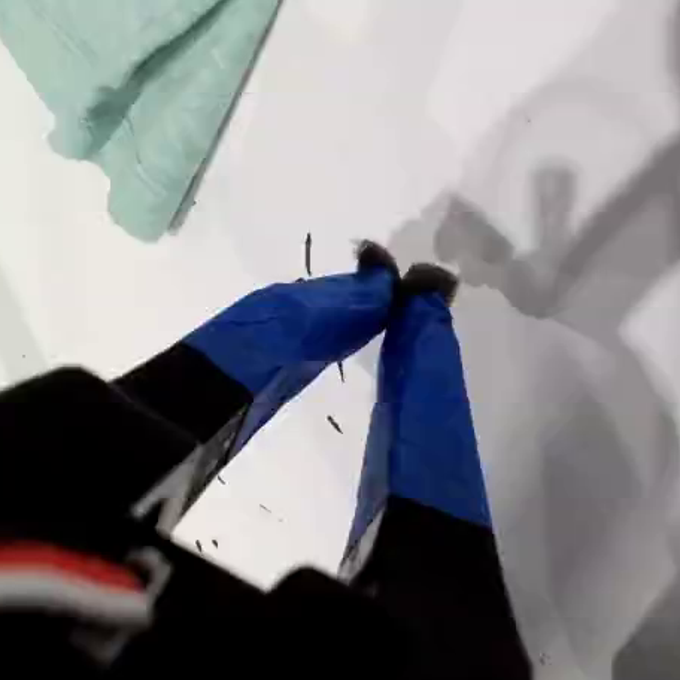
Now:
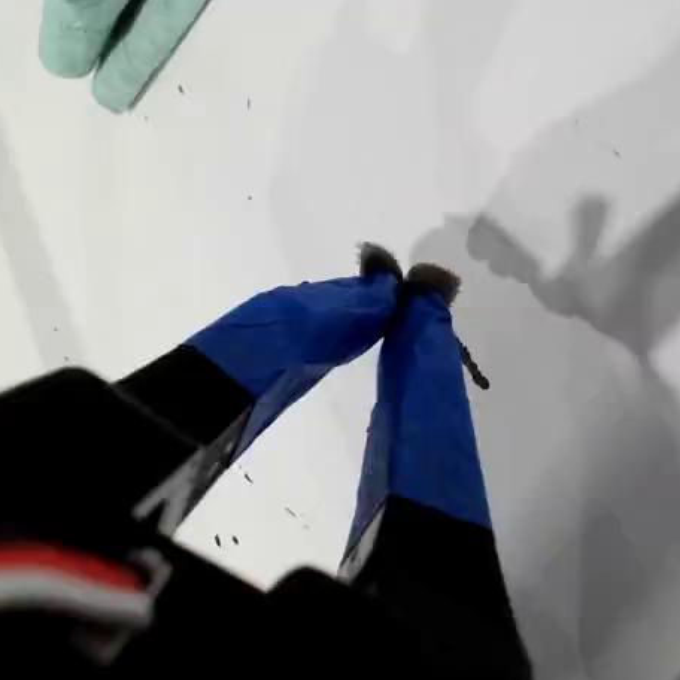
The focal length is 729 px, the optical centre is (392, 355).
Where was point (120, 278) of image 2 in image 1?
[77, 294]
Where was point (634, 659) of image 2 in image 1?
[601, 603]
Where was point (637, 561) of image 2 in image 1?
[592, 504]
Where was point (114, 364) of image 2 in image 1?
hidden
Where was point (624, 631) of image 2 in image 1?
[588, 576]
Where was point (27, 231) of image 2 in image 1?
out of view
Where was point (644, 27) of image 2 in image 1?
out of view
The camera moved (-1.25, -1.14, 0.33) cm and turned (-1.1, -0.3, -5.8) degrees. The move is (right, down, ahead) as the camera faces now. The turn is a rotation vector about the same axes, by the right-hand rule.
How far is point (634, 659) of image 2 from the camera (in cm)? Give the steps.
Same point in image 1: (601, 603)
Lens distortion: small
Corrected for the turn = (601, 603) rotated by (1.1, 0.3, 5.8) degrees = (578, 608)
Parallax in x = 578 - 634 = -56 px
Pixels from centre = 578 - 392 = 186 px
Depth = (focal length * move right - pixels from centre * move ahead) / parallax = (729 * (-1.25) - 186 * 0.33) / (-56) = (-911.25 - 61.38) / (-56) = -972.63 / (-56) = 17.4 cm
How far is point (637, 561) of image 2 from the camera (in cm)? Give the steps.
Same point in image 1: (592, 504)
Lens distortion: small
Corrected for the turn = (592, 504) rotated by (1.1, 0.3, 5.8) degrees = (580, 509)
Parallax in x = 580 - 637 = -57 px
Pixels from centre = 580 - 392 = 188 px
Depth = (focal length * move right - pixels from centre * move ahead) / parallax = (729 * (-1.25) - 188 * 0.33) / (-57) = (-911.25 - 62.04) / (-57) = -973.29 / (-57) = 17.1 cm
